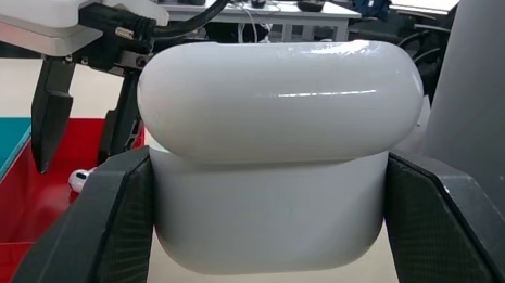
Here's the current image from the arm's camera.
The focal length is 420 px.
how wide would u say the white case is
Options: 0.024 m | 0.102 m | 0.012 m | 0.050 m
0.050 m
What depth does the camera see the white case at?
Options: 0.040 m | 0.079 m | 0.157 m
0.079 m
